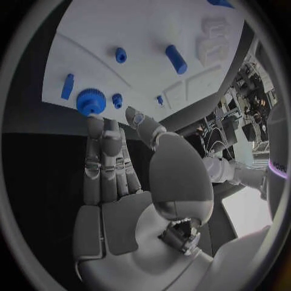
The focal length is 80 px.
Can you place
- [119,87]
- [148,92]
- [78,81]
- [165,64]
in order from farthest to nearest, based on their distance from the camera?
[148,92]
[119,87]
[165,64]
[78,81]

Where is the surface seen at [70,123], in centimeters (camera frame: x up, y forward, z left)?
(4.7, 16.7, 19.9)

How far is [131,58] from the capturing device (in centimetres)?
8.7

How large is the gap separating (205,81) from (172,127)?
15.92 inches

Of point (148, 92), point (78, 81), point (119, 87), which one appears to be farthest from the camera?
point (148, 92)

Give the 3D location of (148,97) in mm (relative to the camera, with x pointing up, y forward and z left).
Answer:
(98, 196, -15)

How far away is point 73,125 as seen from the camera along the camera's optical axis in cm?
17.9

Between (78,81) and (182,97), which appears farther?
(182,97)

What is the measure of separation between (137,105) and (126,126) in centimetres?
12.5

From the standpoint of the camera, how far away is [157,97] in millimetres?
202

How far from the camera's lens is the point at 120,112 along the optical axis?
0.21 metres

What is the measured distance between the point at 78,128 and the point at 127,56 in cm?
21.9

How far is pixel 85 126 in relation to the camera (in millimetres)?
209

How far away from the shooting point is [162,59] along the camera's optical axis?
10.1cm

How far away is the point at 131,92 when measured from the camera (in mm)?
161

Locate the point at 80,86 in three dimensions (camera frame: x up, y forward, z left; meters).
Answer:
(0.079, 0.098, 0.105)

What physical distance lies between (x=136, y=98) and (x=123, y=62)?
4.38 inches

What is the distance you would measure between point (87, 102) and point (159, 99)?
16.8cm

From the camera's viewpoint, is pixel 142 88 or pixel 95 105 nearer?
pixel 95 105

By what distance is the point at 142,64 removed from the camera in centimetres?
10.2

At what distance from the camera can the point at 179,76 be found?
14.6 cm

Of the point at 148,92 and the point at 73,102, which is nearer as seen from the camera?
the point at 73,102

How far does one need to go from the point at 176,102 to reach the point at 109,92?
0.21 metres
